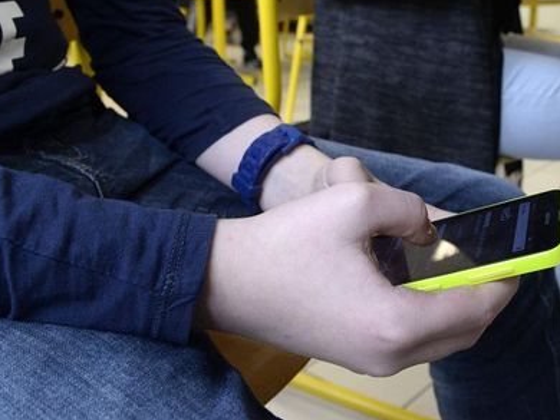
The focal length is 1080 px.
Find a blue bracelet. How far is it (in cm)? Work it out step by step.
Position in the image: (264, 162)
Opposite edges: (240, 195), (290, 126)
Apparent size = √((290 - 240)² + (195 - 126)²) = 85 px
True size ≈ 6.0 cm
Distance from the camera = focal length · true size / apparent size = 1080 · 6.0 / 85 = 76.2 cm
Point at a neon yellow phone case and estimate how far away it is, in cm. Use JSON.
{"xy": [503, 265], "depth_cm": 59.8}
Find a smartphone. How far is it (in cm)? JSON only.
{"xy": [481, 245], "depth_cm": 62.9}
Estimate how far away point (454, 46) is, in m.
1.05
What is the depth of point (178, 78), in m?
0.81
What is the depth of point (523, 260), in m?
0.60
